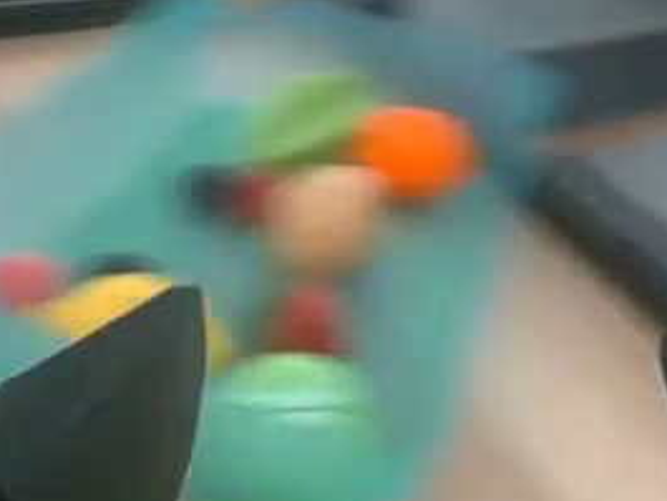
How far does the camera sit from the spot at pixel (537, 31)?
About 102 in
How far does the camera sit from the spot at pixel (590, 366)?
About 13 in
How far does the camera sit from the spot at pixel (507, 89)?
About 16 in
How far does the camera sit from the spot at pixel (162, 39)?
About 15 in
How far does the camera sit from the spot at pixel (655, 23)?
About 111 in
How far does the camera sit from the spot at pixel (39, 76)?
About 18 in
